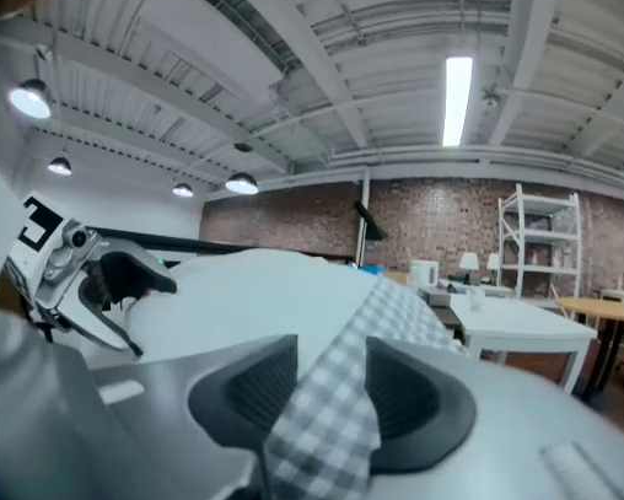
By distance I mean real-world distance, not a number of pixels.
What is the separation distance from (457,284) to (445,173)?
1763 mm

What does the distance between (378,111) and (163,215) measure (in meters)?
6.180

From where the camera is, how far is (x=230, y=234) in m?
5.078

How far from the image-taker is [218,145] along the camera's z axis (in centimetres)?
347.6

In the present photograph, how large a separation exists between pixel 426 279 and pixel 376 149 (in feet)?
7.053

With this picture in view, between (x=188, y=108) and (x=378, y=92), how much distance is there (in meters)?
2.560

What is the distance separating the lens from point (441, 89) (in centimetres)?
114.8

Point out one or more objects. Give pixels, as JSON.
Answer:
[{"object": "white pillow", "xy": [242, 291]}, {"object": "checked pillowcase", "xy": [318, 446]}]

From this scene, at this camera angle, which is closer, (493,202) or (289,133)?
(493,202)

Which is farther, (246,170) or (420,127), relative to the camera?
(246,170)

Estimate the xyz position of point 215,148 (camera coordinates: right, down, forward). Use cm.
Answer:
(-213.8, -220.1, 356.3)

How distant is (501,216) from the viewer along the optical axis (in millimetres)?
1813

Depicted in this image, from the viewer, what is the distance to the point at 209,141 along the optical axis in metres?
3.318

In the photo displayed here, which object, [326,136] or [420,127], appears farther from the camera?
[326,136]

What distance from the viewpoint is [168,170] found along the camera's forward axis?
4.778 m

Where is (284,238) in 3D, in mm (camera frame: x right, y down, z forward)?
(-593, -237, 3960)

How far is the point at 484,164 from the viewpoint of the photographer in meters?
1.992

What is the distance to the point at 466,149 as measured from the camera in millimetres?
1837
